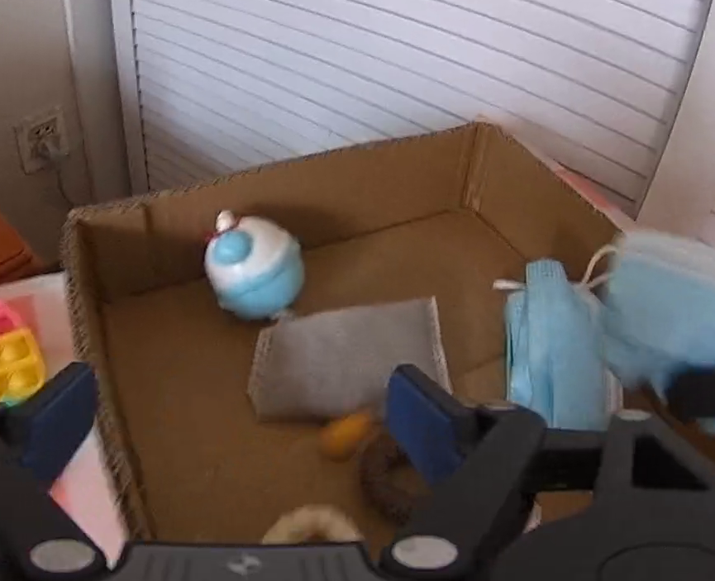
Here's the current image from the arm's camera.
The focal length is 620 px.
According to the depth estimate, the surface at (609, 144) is 458 mm from the camera.
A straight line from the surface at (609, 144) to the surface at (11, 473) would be 481 mm long.
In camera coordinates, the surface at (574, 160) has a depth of 486 mm.
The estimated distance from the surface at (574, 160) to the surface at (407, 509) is 355 mm.
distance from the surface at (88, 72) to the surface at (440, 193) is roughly 673 mm
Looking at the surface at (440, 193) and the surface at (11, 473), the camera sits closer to the surface at (11, 473).
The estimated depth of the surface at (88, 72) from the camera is 808 mm.
